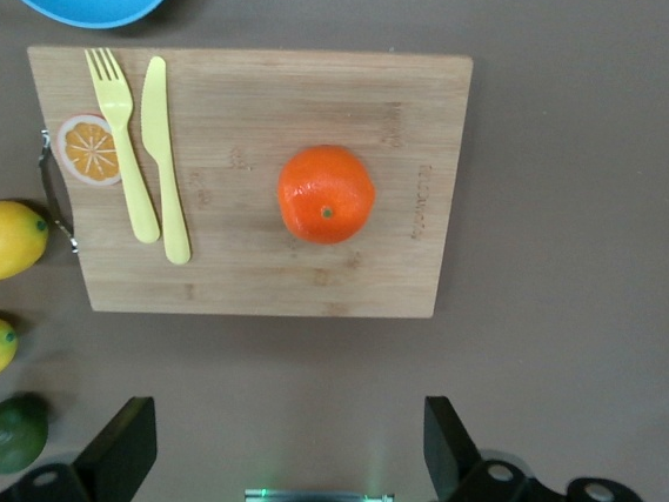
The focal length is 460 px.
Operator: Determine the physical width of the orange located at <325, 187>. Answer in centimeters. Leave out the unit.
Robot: 7.1
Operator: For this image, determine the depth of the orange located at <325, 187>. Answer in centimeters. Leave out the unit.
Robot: 32.5
